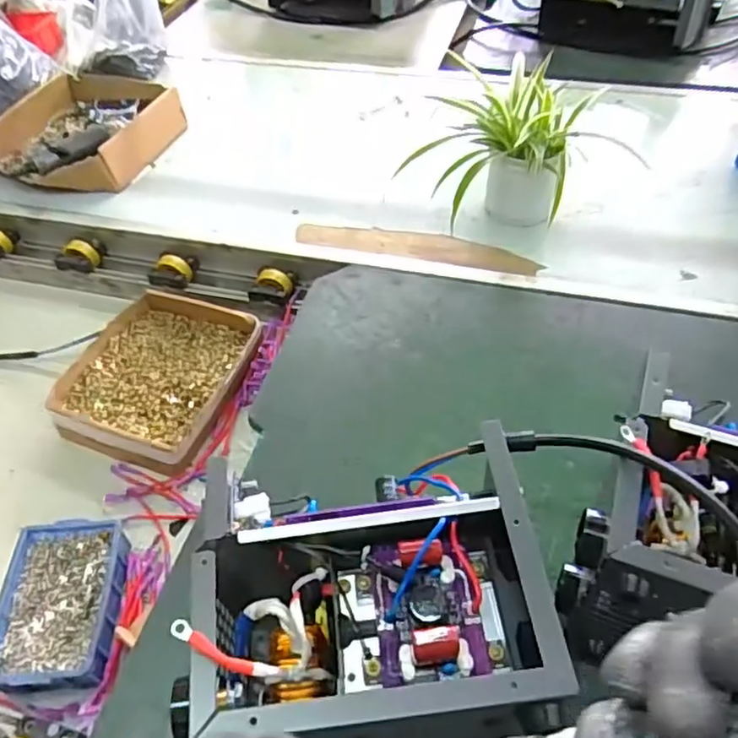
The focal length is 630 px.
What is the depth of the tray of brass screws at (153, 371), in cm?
77.1
